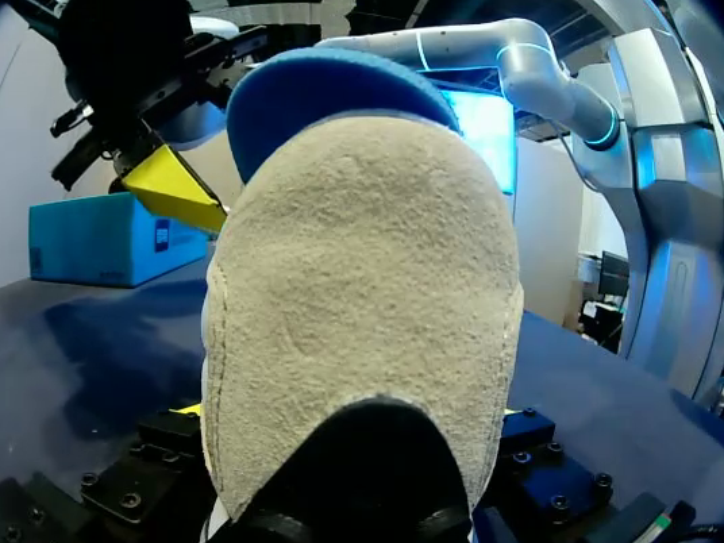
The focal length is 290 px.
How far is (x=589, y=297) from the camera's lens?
7.012 feet

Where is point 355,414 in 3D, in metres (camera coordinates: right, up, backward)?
(-0.001, -0.023, -0.042)

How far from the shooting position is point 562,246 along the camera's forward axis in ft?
7.265

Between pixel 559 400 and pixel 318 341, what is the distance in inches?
8.51

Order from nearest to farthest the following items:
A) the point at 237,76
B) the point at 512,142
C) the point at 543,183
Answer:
the point at 237,76 < the point at 512,142 < the point at 543,183

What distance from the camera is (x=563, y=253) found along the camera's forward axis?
2.224 metres

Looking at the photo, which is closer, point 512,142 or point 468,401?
point 468,401

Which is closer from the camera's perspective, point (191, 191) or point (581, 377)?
point (191, 191)

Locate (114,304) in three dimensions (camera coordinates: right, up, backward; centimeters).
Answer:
(-29.8, -3.5, -24.7)

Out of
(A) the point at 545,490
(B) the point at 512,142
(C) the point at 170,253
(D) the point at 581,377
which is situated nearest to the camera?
(A) the point at 545,490

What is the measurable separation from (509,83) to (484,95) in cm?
146.7

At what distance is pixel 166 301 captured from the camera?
0.292 m

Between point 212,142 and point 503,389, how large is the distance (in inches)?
110.21

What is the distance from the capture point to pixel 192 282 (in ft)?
1.298

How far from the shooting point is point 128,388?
12.3 centimetres

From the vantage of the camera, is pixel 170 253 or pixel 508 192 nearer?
pixel 170 253

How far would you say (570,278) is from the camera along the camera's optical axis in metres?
2.260

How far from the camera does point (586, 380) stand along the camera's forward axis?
7.59 inches

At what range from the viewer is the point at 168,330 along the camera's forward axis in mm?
217

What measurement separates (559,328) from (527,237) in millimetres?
2231

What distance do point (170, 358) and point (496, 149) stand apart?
184.7 centimetres

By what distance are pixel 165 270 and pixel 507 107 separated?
6.339ft

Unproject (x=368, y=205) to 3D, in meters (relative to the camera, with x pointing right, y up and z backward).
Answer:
(0.001, 0.012, -0.051)
